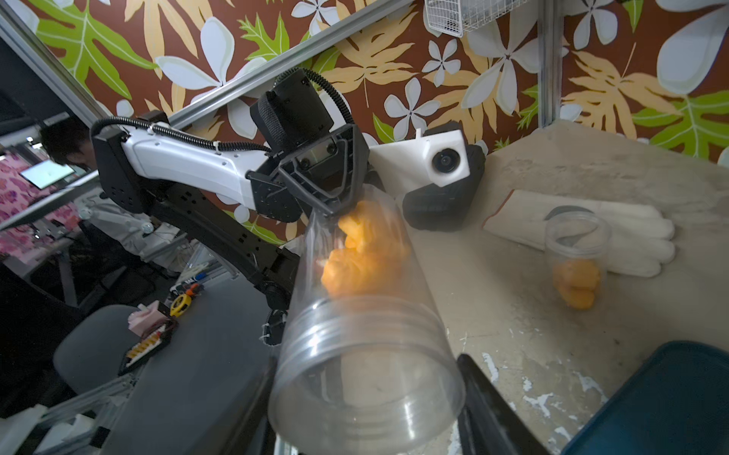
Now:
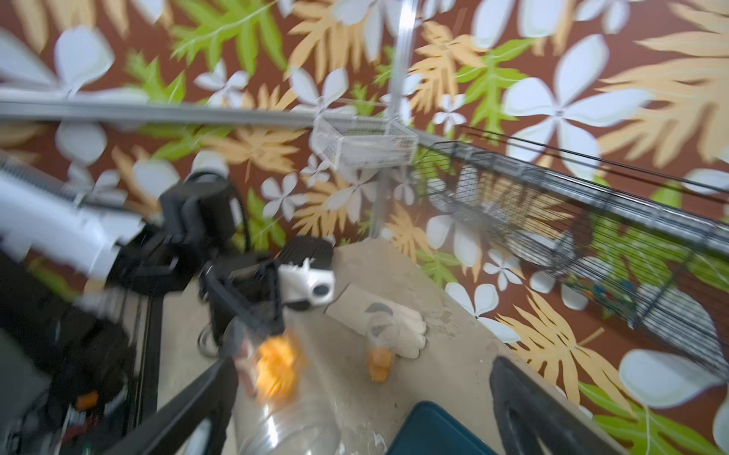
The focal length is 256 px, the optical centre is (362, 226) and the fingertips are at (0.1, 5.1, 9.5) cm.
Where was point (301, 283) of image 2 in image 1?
[411, 160]
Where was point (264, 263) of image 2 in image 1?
[337, 133]
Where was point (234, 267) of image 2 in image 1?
[306, 148]
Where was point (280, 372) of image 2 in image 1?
[349, 259]
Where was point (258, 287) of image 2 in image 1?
[335, 168]
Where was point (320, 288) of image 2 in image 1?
[442, 159]
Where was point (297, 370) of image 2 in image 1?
[382, 259]
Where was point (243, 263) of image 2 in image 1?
[318, 142]
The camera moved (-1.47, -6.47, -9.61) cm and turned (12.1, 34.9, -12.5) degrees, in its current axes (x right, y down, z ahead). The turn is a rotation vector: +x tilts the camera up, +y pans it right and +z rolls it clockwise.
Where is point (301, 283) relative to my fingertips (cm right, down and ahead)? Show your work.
In image 1: (411, 160)
Lens distortion: small, but non-square pixels can throw off triangulation
Depth ~ 31.1 cm
Right of the camera ~ -7.5 cm
Down from the camera ~ 6.4 cm
From the fingertips = (right, down, depth) - fingertips = (-7.5, 6.4, 31.1) - (0.1, 5.1, 9.5) = (-7.6, 1.3, 21.6) cm
Would the fingertips close on that exact spot? no
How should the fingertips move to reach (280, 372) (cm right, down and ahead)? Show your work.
In image 1: (349, 259)
Lens distortion: small
With the camera's turn undone = (349, 259) rotated by (-12.1, -34.9, 12.5) degrees = (139, 310)
Shift in x = 139 - 280 = -141 px
Pixels from centre = 139 - 362 = -223 px
Depth = (focal length * move right - pixels from centre * move ahead) / shift = (256 * (-1.47) - (-223) * (-9.61)) / (-141) = (-376.32 - 2143.03) / (-141) = -2519.35 / (-141) = 17.9 cm
Right of the camera ~ -5.8 cm
Down from the camera ~ 9.5 cm
From the fingertips = (right, down, depth) - fingertips = (-5.8, 9.5, 17.9) - (0.1, 5.1, 9.5) = (-5.9, 4.4, 8.4) cm
Would the fingertips close on that exact spot? no
